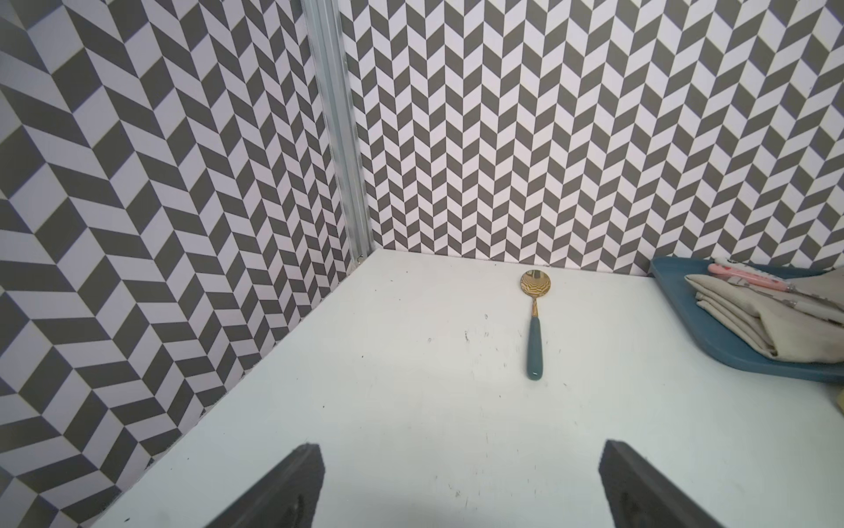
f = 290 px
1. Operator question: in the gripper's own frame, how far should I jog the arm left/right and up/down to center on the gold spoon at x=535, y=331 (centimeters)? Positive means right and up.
(+9.8, -10.3)
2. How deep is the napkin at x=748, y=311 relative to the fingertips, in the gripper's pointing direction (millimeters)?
208
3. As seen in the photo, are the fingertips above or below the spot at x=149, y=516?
above
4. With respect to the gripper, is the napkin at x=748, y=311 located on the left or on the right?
right
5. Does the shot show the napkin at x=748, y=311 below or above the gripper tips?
above
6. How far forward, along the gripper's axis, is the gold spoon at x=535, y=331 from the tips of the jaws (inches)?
7.9
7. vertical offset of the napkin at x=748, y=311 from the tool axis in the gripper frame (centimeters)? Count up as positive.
-8.2
